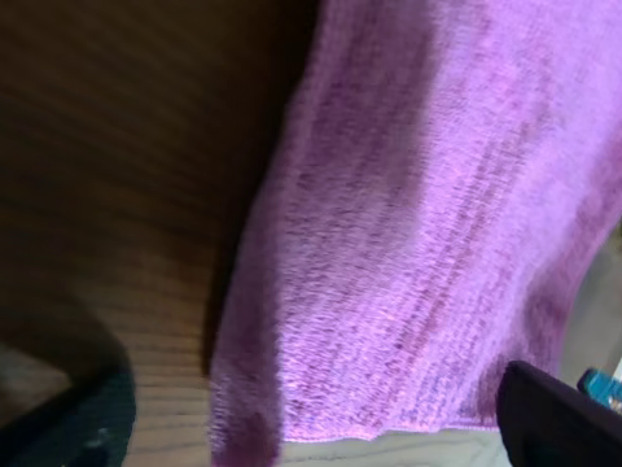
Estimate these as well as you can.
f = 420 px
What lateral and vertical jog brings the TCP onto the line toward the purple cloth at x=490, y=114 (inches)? right: 2.7, then up: 1.7
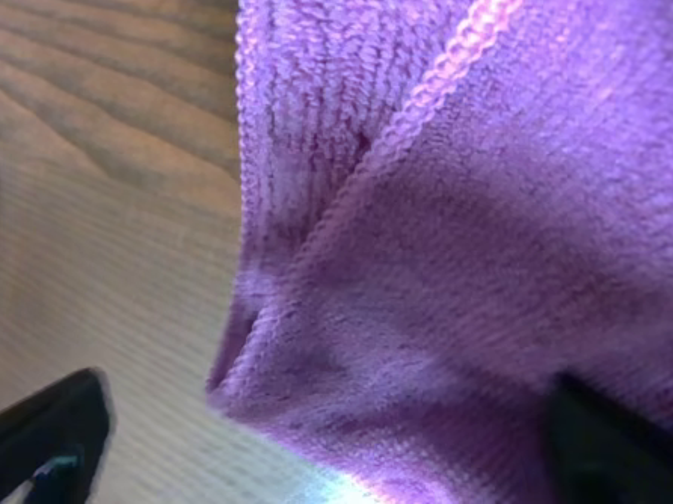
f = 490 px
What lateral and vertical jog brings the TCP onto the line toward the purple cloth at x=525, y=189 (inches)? right: 1.2, then up: 1.8
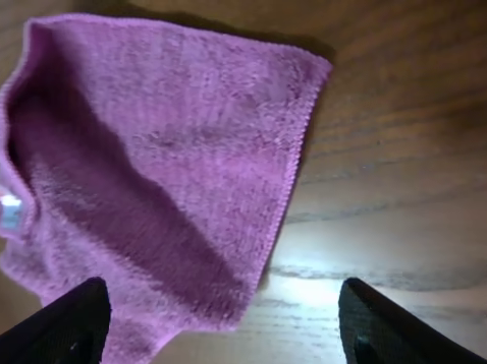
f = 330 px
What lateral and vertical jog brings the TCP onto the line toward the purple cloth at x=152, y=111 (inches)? left: 1.4, then up: 1.3
